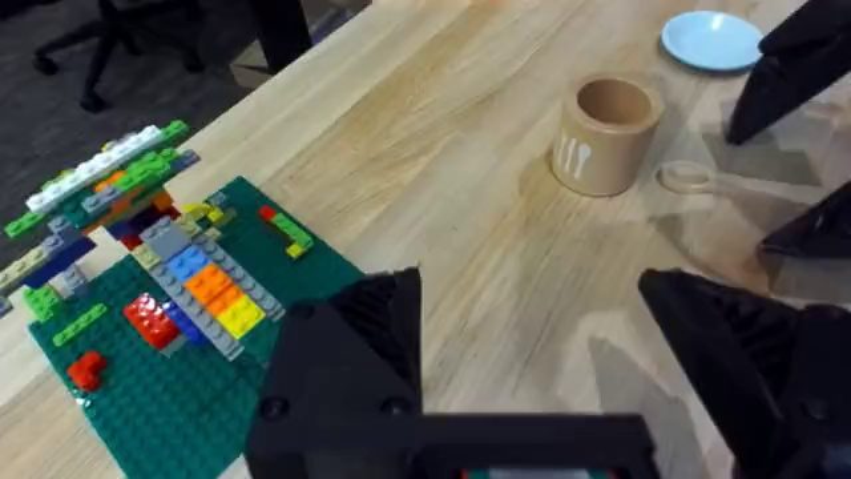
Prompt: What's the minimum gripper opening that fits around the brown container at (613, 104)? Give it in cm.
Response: My estimate is 5.5 cm.

